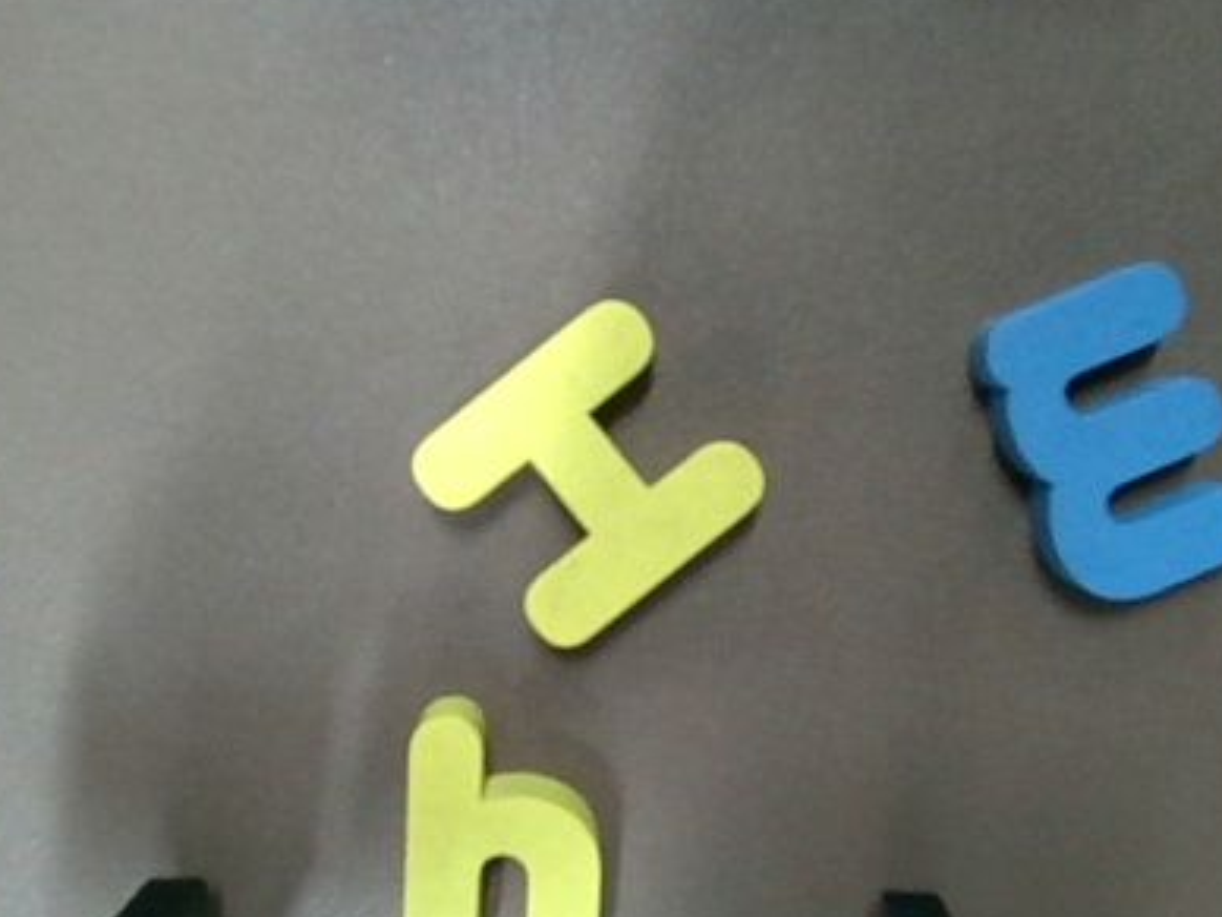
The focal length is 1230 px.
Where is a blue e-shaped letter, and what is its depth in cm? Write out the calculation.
Location: (1119, 474)
Edge pixels: (1062, 289), (1174, 587)
Span in the image = sqrt((1174 - 1062)^2 + (587 - 289)^2) = 318 px
Physical span: about 3.7 cm
Depth = focal length * physical span / span in the image = 1230 * 3.7 / 318 = 14.3 cm
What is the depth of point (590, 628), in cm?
14.1
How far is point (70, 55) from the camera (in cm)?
14.2
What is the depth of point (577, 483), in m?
0.14
